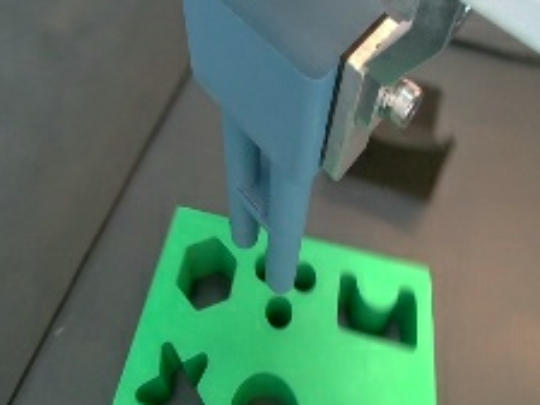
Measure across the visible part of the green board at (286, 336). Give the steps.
Real size ≈ 23.4 cm
Opposite edges: (136, 336), (432, 336)
Size in the image = 432 − 136 = 296 px
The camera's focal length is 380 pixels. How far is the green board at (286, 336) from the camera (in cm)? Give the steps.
Distance = focal length × real size / size in the image = 380 × 23.4 / 296 = 30.0 cm
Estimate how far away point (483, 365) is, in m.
0.328
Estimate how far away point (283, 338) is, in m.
0.297
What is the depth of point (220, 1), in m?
0.138
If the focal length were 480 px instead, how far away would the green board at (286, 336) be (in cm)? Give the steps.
Distance = focal length × real size / size in the image = 480 × 23.4 / 296 = 37.9 cm
